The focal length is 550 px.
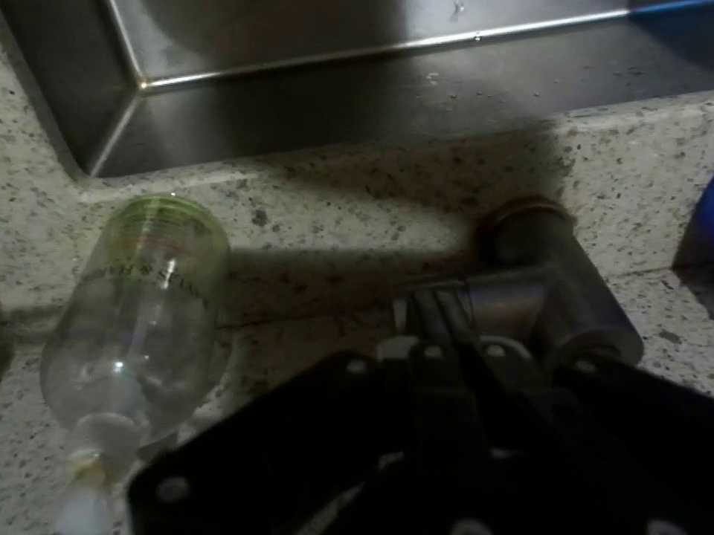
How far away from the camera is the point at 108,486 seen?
0.639ft

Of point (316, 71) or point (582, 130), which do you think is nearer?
point (582, 130)

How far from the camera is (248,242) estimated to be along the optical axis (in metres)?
0.33

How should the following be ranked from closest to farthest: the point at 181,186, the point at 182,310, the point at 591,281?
the point at 182,310, the point at 591,281, the point at 181,186

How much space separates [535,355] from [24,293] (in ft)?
1.03

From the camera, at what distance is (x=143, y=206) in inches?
11.70

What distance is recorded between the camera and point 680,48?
374 mm

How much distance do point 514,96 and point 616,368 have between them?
26.3 centimetres

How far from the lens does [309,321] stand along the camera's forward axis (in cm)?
37.4

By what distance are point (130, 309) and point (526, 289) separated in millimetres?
195

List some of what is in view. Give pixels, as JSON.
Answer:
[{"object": "clear pump bottle", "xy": [145, 320]}]

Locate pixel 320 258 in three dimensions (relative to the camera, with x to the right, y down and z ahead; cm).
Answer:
(-2.3, -0.5, 34.8)

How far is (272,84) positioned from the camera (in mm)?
409

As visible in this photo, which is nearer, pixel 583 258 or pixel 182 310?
pixel 182 310

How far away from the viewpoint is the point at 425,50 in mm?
418

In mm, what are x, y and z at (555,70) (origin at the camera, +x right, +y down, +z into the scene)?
(132, -132, 372)

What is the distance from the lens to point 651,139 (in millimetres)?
318

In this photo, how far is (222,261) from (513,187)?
177mm
